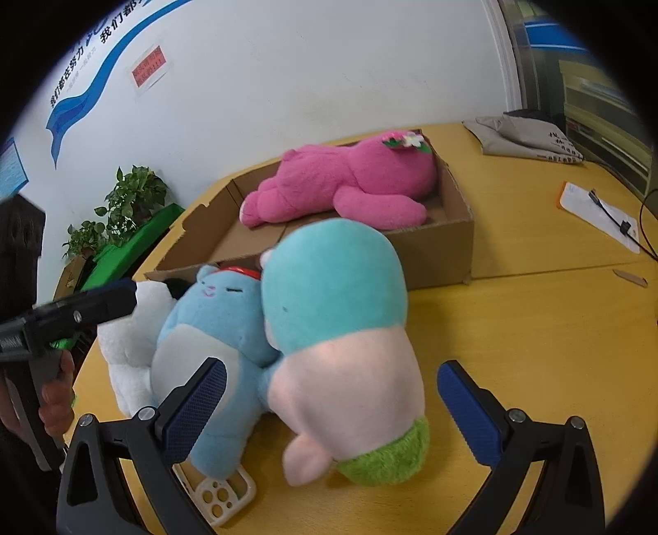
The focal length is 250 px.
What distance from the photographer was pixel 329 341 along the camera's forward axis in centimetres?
13.6

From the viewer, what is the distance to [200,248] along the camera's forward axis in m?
0.441

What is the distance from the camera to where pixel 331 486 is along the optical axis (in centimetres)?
15.3

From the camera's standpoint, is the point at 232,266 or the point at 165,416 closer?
the point at 165,416

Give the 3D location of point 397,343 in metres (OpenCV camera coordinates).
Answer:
(0.039, 0.034, 0.140)

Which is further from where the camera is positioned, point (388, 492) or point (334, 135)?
point (334, 135)

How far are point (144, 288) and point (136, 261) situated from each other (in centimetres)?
100.2

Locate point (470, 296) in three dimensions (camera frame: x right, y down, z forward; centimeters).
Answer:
(14.8, 1.3, 23.7)

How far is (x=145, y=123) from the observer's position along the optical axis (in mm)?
817

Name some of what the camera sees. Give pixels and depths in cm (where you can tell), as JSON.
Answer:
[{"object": "grey cloth bag", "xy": [527, 136]}, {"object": "yellow counter", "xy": [535, 329], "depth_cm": 18.3}, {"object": "white phone case", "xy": [222, 494]}]

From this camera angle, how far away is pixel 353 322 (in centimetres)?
13.7

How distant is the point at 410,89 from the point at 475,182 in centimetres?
57.7

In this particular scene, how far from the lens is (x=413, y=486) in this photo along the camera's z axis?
13.6 cm

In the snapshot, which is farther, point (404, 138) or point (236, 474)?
point (404, 138)

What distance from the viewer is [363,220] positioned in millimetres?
336

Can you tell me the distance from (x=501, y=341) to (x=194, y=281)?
1.180ft

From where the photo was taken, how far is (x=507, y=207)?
0.313 m

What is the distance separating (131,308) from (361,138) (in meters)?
0.898
